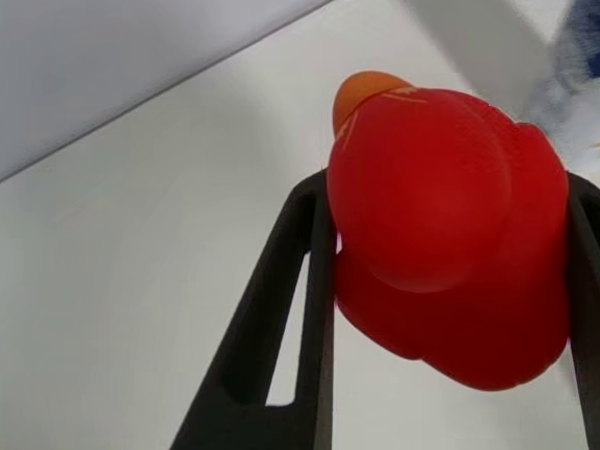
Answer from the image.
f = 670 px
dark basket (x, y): No dark basket in this image
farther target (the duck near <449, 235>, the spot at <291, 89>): The spot at <291, 89>
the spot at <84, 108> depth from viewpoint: 36.4 cm
